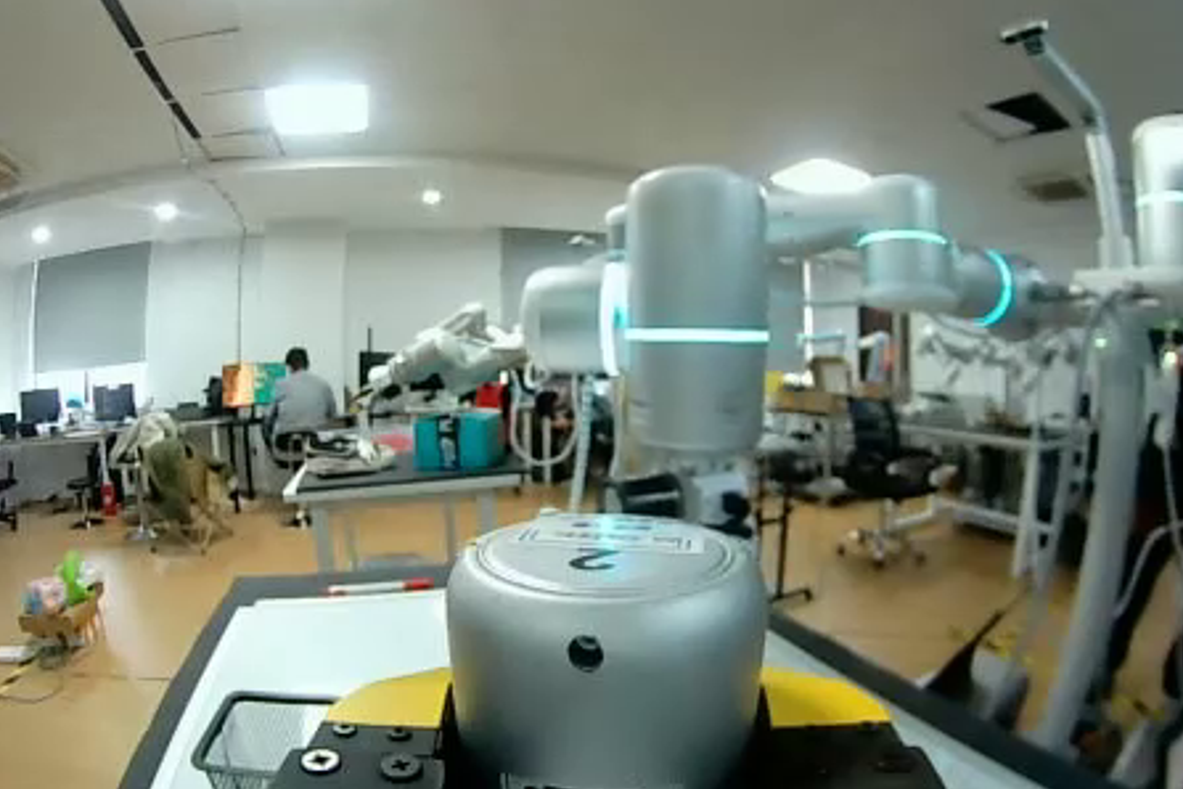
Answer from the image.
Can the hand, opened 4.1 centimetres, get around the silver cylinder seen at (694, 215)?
no
